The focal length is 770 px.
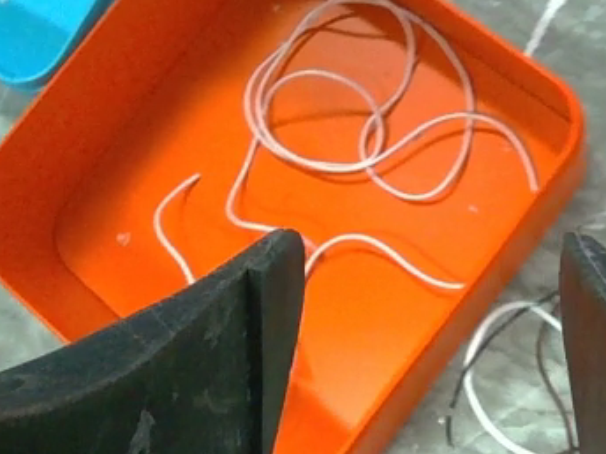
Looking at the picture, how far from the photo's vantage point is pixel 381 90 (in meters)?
0.330

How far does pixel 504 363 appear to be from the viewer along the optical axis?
0.979 ft

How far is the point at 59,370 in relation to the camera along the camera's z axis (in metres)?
0.092

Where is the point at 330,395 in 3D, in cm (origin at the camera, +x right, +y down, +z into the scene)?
(1.2, 6.8, 32.0)

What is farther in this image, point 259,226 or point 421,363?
point 259,226

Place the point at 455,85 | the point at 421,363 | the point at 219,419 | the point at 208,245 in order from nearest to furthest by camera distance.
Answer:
the point at 219,419
the point at 421,363
the point at 455,85
the point at 208,245

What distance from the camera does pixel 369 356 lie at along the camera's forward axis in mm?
315

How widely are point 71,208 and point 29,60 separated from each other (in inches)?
3.05

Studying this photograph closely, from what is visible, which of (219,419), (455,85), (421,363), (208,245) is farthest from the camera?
(208,245)

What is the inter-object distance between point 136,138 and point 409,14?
13.8 cm

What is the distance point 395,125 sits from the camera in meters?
0.325

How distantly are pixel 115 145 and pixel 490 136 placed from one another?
174 millimetres

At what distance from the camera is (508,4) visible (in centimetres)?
31.6

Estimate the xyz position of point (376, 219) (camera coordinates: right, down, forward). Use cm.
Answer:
(3.1, -0.3, 32.2)

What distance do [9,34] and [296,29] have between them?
0.150 m

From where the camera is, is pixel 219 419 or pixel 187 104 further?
pixel 187 104

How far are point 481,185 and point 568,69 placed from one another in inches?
2.43

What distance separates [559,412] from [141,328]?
0.743 ft

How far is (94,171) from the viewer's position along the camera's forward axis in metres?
0.375

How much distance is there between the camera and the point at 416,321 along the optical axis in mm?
309

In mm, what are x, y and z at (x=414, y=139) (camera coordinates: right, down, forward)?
(47, -37, 321)

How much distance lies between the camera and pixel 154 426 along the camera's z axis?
0.084 meters

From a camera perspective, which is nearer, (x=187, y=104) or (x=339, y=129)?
(x=339, y=129)
